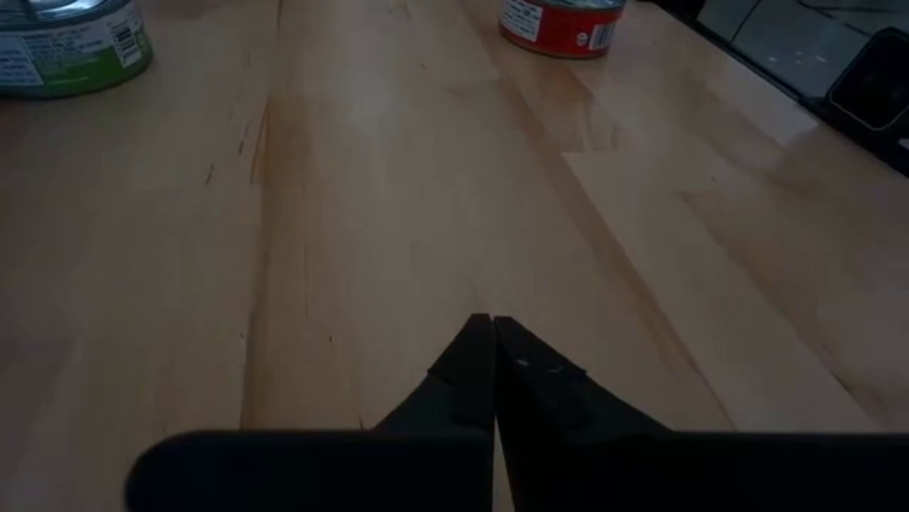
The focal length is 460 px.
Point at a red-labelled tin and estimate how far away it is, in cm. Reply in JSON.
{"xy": [560, 27], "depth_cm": 29.1}
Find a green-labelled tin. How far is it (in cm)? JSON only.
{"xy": [74, 41], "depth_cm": 20.1}
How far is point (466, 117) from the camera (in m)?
0.24
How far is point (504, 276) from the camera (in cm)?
16.4
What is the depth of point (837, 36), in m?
3.03
